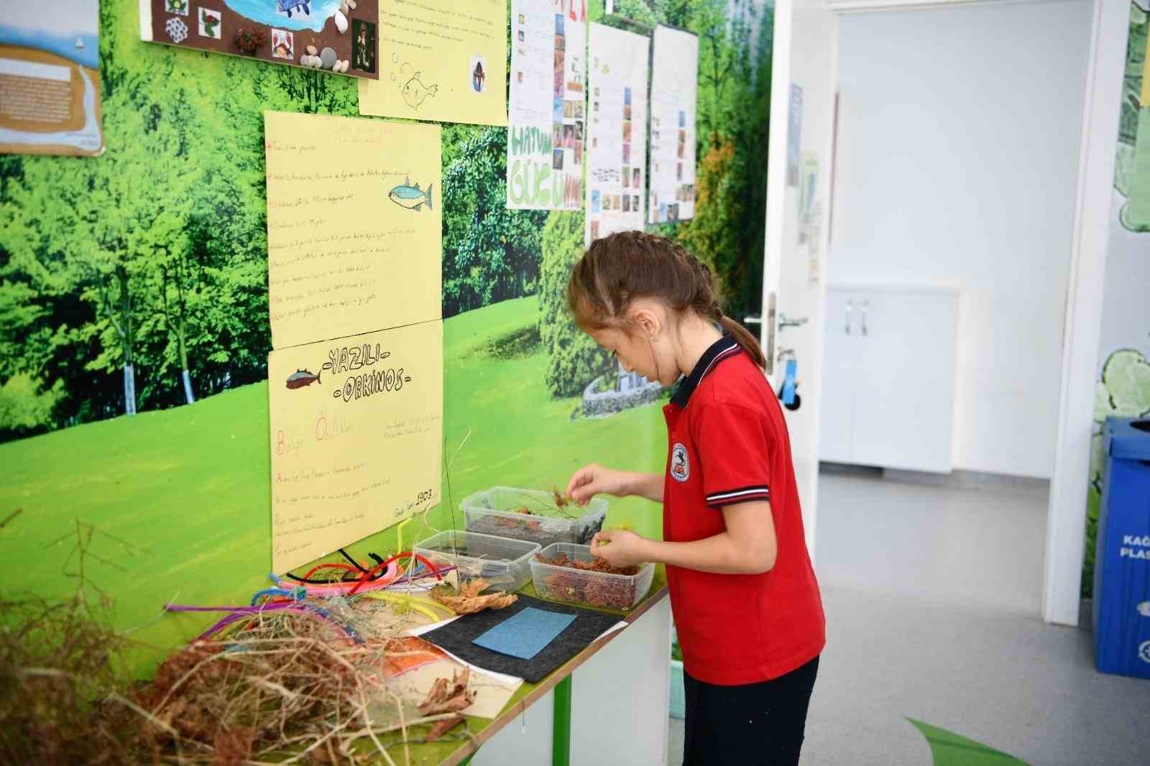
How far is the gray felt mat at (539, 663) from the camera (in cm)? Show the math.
Endpoints: (420, 635), (620, 616)
Physical size ≈ 32.0 cm
Size in the image = √((620 - 420)² + (635 - 616)²) = 201 px
Focal length ≈ 1060 px
Depth = focal length × physical size / size in the image = 1060 × 32.0 / 201 = 168.8 cm
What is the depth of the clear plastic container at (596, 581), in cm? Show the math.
Endpoints: (530, 564), (650, 587)
Physical size ≈ 21.9 cm
Size in the image = √((650 - 530)² + (587 - 564)²) = 122 px
Depth = focal length × physical size / size in the image = 1060 × 21.9 / 122 = 190.3 cm
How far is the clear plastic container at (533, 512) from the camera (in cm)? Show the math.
Endpoints: (461, 504), (602, 527)
Physical size ≈ 28.5 cm
Size in the image = √((602 - 461)² + (527 - 504)²) = 143 px
Depth = focal length × physical size / size in the image = 1060 × 28.5 / 143 = 211.3 cm
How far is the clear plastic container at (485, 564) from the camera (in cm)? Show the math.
Endpoints: (413, 549), (530, 569)
Physical size ≈ 22.2 cm
Size in the image = √((530 - 413)² + (569 - 549)²) = 119 px
Depth = focal length × physical size / size in the image = 1060 × 22.2 / 119 = 197.7 cm
